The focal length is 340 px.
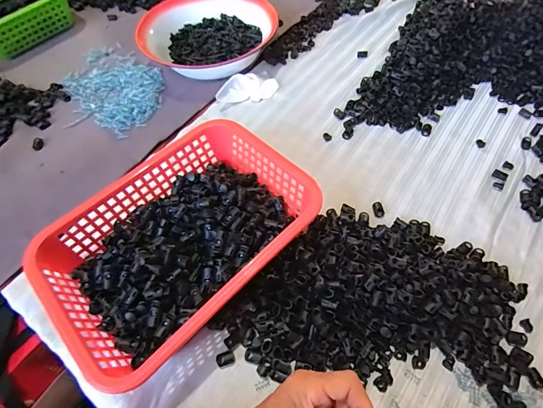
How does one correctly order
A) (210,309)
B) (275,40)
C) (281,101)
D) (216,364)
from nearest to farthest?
(210,309) → (216,364) → (281,101) → (275,40)

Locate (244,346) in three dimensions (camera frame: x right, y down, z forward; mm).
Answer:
(-30, 164, 397)

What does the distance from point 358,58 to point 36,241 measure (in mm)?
592

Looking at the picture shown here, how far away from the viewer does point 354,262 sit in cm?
40.0

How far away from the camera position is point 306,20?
0.709 metres

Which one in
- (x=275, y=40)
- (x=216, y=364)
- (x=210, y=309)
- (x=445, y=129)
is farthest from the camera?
(x=275, y=40)

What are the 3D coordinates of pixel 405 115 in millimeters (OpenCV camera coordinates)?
(221, -145, 552)

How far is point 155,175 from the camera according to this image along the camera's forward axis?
46.4 cm

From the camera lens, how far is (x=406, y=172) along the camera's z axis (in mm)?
508

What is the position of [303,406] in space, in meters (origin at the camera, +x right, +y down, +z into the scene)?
(0.025, 0.154, 0.261)

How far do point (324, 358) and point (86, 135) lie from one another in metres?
0.506

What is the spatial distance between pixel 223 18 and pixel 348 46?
260mm

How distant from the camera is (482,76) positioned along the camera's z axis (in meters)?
0.585

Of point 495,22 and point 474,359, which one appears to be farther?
point 495,22

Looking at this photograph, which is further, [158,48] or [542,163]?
[158,48]

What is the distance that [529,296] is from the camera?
393mm

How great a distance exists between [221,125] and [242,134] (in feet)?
0.120

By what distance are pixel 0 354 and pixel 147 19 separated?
2.104 feet

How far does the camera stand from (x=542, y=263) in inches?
16.22

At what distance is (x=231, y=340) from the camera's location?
1.325 feet

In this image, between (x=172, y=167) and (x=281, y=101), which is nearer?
(x=172, y=167)

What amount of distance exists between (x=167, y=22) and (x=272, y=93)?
26.4cm

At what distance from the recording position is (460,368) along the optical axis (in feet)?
1.185
